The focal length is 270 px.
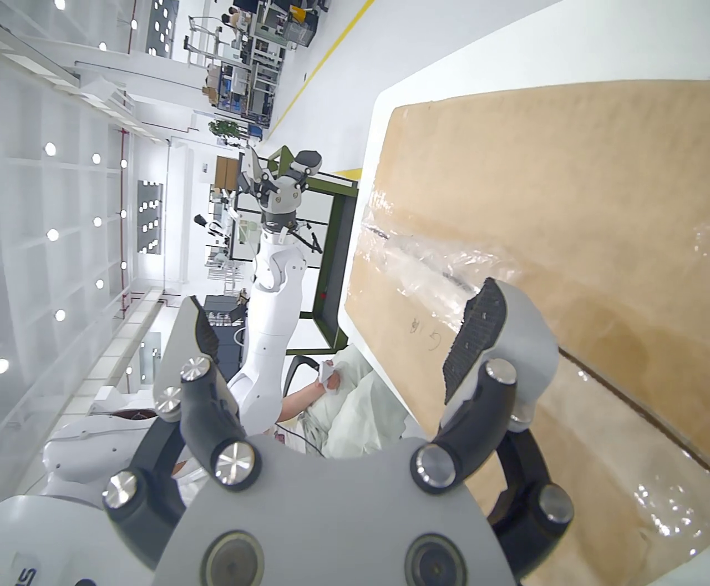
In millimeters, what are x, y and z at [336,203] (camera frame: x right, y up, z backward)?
(-42, 350, -1182)

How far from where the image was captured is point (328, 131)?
2.732 meters

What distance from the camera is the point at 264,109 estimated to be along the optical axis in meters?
5.154

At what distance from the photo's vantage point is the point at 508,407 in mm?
64

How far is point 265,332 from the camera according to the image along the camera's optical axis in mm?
531

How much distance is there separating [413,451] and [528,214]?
5.44 inches

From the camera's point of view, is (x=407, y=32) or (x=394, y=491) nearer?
(x=394, y=491)

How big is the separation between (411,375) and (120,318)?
25.373 ft

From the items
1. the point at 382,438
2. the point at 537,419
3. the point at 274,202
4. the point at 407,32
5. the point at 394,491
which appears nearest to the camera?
the point at 394,491

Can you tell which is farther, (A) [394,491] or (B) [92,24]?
(B) [92,24]

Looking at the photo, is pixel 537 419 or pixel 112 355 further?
pixel 112 355

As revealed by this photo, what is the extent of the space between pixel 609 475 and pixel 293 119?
4696 mm

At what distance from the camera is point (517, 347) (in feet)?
0.241

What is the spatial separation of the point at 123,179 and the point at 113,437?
23.732ft

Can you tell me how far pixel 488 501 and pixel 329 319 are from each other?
1104 millimetres

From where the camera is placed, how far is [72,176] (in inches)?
164.47

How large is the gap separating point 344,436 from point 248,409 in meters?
0.338

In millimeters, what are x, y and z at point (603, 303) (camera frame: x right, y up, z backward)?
(113, -9, -107)

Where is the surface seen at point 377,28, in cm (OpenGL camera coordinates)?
(25.7, 198.2, -194.5)

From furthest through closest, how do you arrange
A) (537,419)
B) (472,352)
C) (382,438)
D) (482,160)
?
1. (382,438)
2. (482,160)
3. (537,419)
4. (472,352)

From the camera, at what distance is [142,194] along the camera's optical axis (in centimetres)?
569.4

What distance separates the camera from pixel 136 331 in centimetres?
572.7

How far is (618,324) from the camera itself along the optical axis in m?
0.101
